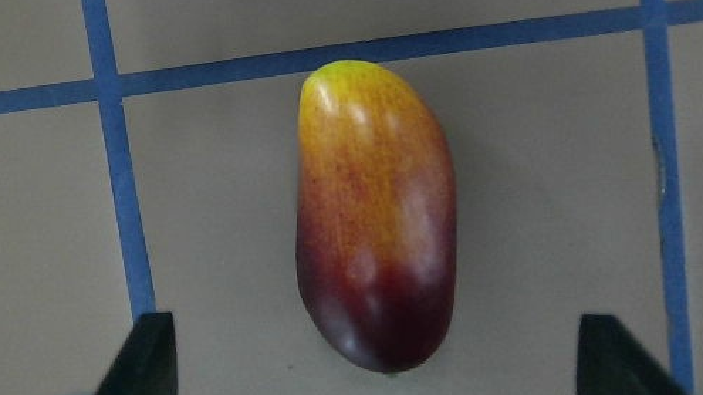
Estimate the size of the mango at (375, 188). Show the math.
Actual span ≈ 10.8 cm
Endpoints: (375, 64), (375, 370)
Span in the image = 370 − 64 = 306 px
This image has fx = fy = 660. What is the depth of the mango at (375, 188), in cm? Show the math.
Distance = focal length × actual span / span in the image = 660 × 10.8 / 306 = 23.3 cm
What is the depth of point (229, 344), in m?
0.288
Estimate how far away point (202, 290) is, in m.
0.286
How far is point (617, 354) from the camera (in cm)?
12.7
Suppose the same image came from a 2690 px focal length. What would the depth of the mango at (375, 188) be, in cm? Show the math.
Distance = focal length × actual span / span in the image = 2690 × 10.8 / 306 = 94.9 cm
